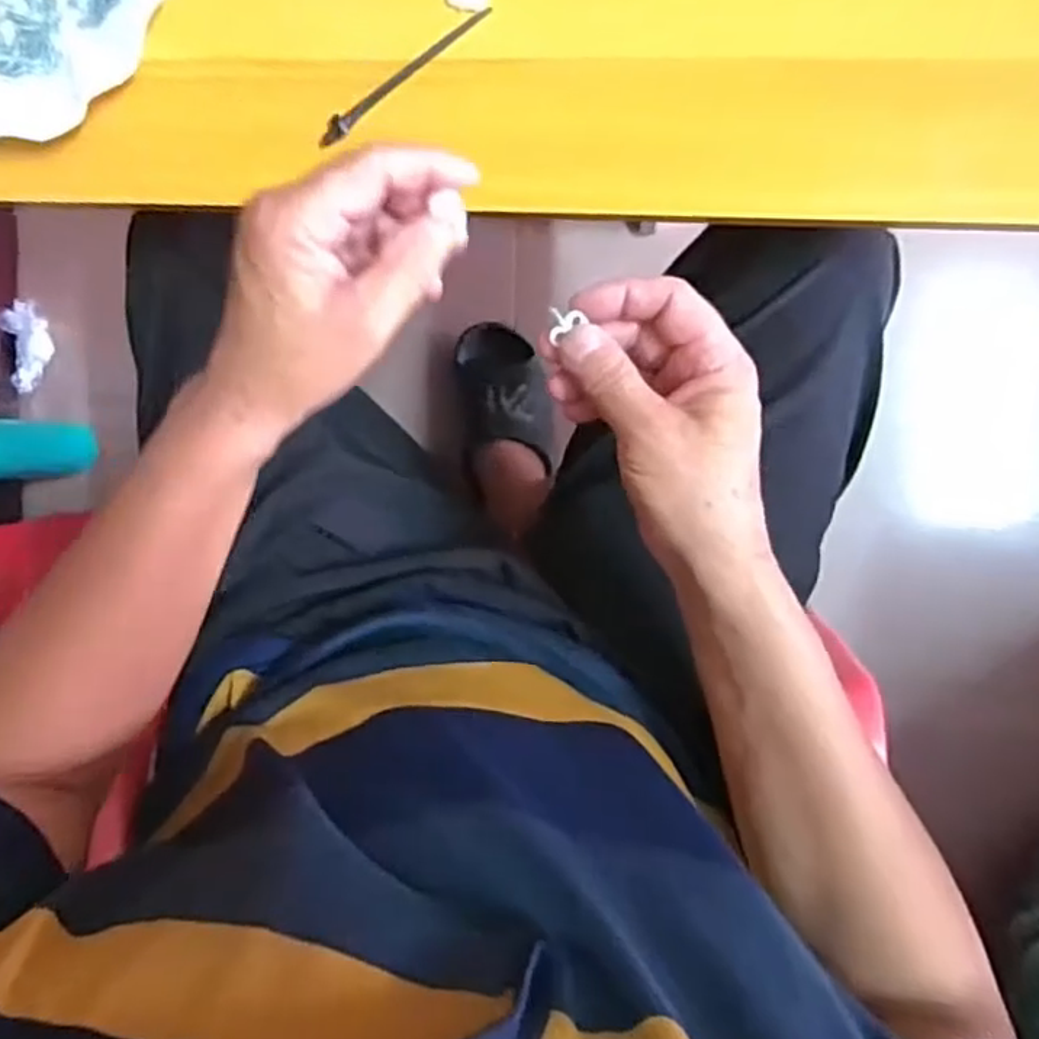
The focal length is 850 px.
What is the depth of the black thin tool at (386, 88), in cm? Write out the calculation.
Edge pixels: (320, 149), (488, 7)
Physical span across the view: about 11.2 cm
Apparent span = sqrt((488 - 320)^2 + (149 - 7)^2) = 220 px
Depth = focal length * physical span / apparent span = 850 * 11.2 / 220 = 43.3 cm
